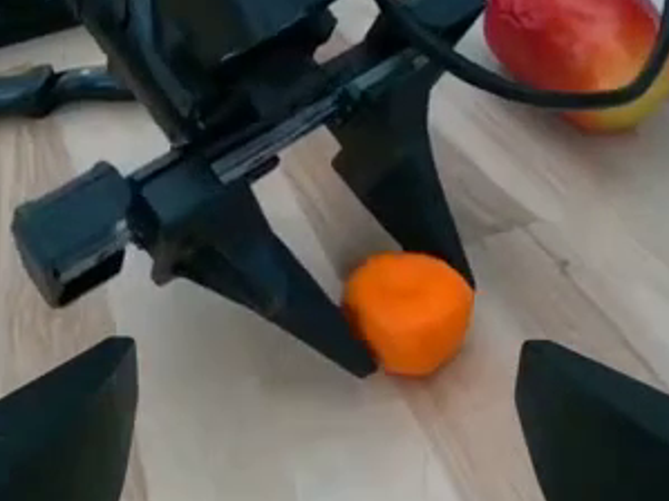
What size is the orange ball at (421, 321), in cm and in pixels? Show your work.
Real size: about 4.0 cm
Edges: (370, 257), (450, 356)
Size in the image = sqrt((450 - 370)^2 + (356 - 257)^2) = 127 px
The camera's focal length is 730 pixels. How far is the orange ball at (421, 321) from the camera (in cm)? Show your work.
Distance from the camera = focal length * real size / size in the image = 730 * 4.0 / 127 = 23.0 cm
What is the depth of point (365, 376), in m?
0.232
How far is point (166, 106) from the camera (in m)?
0.230
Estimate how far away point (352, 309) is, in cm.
23.4
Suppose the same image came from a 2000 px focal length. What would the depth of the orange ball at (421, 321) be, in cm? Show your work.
Distance from the camera = focal length * real size / size in the image = 2000 * 4.0 / 127 = 63.0 cm
